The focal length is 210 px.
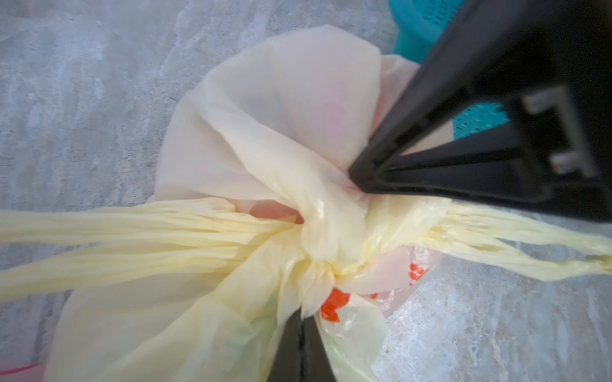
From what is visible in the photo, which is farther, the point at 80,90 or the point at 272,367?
the point at 80,90

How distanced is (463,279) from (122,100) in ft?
1.178

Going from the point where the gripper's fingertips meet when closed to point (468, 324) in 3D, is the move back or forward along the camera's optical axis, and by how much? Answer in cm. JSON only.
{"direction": "forward", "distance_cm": 9.7}

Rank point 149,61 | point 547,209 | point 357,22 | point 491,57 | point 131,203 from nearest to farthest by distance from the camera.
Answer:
1. point 491,57
2. point 547,209
3. point 131,203
4. point 149,61
5. point 357,22

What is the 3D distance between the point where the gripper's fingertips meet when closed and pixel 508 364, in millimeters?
224

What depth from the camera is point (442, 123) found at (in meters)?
0.061

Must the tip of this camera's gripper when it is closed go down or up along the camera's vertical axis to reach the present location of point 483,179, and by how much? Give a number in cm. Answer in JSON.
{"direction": "up", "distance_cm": 5.5}

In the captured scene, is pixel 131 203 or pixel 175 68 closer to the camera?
pixel 131 203

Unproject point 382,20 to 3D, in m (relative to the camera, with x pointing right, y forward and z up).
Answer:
(0.097, 0.256, 0.195)

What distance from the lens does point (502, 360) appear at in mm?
188

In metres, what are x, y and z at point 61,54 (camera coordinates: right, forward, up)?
(-0.233, 0.207, 0.128)

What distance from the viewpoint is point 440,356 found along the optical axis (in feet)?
0.605

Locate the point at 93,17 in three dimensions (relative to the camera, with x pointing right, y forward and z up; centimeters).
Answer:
(-21.3, 21.9, 17.0)

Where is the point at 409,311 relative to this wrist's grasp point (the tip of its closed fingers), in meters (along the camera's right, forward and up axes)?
(0.096, 0.094, -0.047)

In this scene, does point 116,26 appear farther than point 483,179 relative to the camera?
Yes

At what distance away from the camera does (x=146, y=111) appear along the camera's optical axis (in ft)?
0.669

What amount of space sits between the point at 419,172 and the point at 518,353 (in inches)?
9.01

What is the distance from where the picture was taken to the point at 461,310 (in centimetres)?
19.4

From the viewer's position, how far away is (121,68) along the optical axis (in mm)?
210

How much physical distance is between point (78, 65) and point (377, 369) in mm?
378

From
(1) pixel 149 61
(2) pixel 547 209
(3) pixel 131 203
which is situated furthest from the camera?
(1) pixel 149 61

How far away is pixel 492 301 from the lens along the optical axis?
0.651 ft

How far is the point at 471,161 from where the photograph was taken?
81mm

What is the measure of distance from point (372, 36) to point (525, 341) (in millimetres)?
326

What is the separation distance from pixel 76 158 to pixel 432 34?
0.948 ft

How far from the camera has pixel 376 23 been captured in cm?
25.4

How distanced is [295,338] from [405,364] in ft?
0.540
